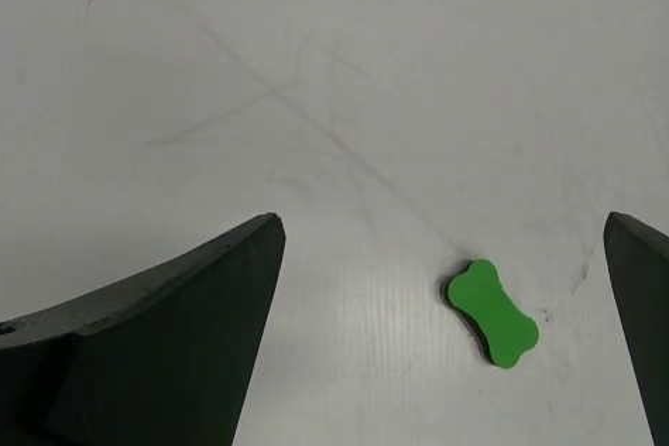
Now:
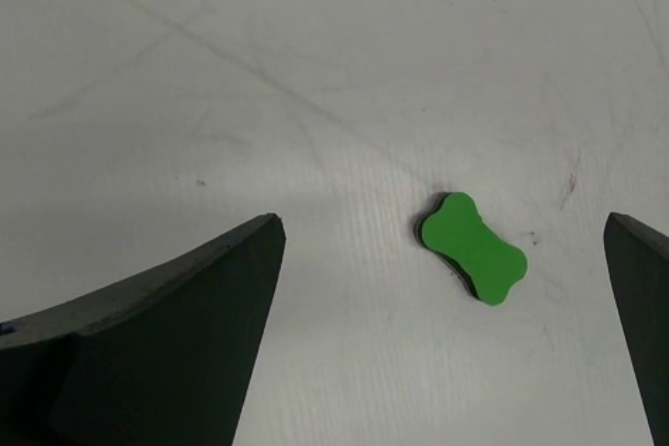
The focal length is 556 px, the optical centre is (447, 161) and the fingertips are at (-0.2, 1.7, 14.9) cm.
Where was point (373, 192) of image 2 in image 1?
[409, 250]
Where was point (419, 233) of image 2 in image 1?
[445, 291]
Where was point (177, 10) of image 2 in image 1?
[276, 78]
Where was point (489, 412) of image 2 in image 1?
out of view
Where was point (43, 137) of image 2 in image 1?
[153, 161]
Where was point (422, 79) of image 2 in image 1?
[463, 161]
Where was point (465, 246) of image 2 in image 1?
[484, 309]
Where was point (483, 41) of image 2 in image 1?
[517, 137]
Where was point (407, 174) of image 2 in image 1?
[440, 239]
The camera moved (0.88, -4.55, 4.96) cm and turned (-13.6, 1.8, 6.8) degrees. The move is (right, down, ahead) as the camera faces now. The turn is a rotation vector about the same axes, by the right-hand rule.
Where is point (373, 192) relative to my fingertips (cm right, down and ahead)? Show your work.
Same point in image 1: (409, 250)
Lens distortion: small
Corrected for the turn = (409, 250) rotated by (13.6, -1.8, -6.8) degrees = (395, 122)
Shift in y = 122 − 192 = -70 px
Pixels from centre = 122 − 161 = -39 px
Depth = (focal length × move down − pixels from centre × move ahead) ÷ shift = (556 × (-4.55) − (-39) × 4.96) ÷ (-70) = (-2529.8 − (-193.44)) ÷ (-70) = -2336.36 ÷ (-70) = 33.4 cm
Right of the camera = (x − centre x) × depth ÷ focal length = (373 − 447) × 33.4 ÷ 556 = -4.4 cm
Down from the camera = (y − centre y) × depth ÷ focal length = (192 − 161) × 33.4 ÷ 556 = 1.9 cm
From the fingertips = (right, down, depth) − fingertips = (-4.4, 1.9, 33.4) − (-0.2, 1.7, 14.9) = (-4.2, 0.2, 18.5) cm
Would the fingertips close on that exact spot? no
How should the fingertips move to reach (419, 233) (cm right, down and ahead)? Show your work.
Same point in image 1: (445, 291)
Lens distortion: small
Corrected for the turn = (445, 291) rotated by (13.6, -1.8, -6.8) degrees = (435, 157)
Shift in y = 157 − 233 = -76 px
Pixels from centre = 157 − 161 = -4 px
Depth = (focal length × move down − pixels from centre × move ahead) ÷ shift = (556 × (-4.55) − (-4) × 4.96) ÷ (-76) = (-2529.8 − (-19.84)) ÷ (-76) = -2509.96 ÷ (-76) = 33.0 cm
Right of the camera = (x − centre x) × depth ÷ focal length = (419 − 447) × 33.0 ÷ 556 = -1.7 cm
Down from the camera = (y − centre y) × depth ÷ focal length = (233 − 161) × 33.0 ÷ 556 = 4.3 cm
From the fingertips = (right, down, depth) − fingertips = (-1.7, 4.3, 33.0) − (-0.2, 1.7, 14.9) = (-1.5, 2.6, 18.1) cm
Would the fingertips close on that exact spot? no
